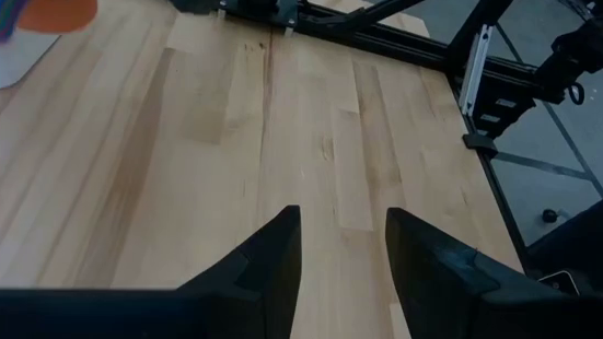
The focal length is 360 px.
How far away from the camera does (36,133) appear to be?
13.94 inches

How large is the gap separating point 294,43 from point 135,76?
0.25 meters

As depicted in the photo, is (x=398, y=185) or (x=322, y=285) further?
(x=398, y=185)

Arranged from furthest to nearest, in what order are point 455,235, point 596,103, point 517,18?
point 517,18, point 596,103, point 455,235

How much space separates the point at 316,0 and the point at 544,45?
142.18 inches

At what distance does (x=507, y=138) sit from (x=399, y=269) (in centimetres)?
243.8

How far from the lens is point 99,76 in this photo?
0.42 meters

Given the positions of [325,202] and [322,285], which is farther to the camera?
[325,202]

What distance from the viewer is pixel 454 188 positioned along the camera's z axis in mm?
476

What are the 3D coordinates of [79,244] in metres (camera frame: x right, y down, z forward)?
(-0.186, 0.063, 0.306)

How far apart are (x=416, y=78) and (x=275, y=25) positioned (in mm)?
258

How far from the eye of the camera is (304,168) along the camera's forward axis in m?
0.42

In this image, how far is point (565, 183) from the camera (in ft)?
6.77

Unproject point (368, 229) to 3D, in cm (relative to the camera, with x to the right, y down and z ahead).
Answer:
(7.6, 6.7, 39.7)

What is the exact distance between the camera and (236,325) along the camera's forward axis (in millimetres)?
44

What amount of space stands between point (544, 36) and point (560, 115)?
136.4 centimetres

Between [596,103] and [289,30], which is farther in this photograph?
[596,103]

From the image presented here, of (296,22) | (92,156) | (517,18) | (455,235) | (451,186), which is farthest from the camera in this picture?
(517,18)

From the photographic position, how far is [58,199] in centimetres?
32.2

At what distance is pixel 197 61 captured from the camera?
18.83 inches

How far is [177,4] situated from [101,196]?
192 millimetres

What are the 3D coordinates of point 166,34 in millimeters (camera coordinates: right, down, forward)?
(-185, -186, 493)

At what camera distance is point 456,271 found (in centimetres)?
6.6
